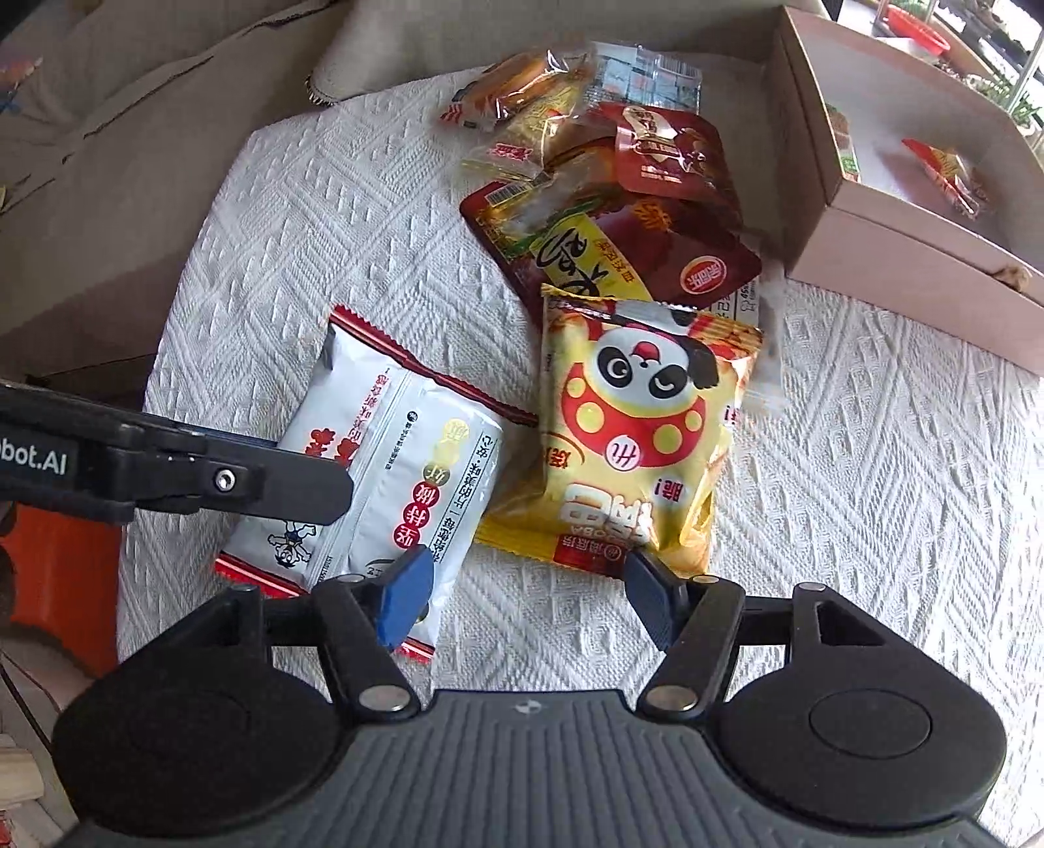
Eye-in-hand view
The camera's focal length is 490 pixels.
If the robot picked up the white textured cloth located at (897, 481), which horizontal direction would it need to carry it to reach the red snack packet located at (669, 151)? left
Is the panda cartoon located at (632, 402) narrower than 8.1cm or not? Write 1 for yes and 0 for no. 1
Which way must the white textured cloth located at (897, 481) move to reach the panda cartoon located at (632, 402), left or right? left
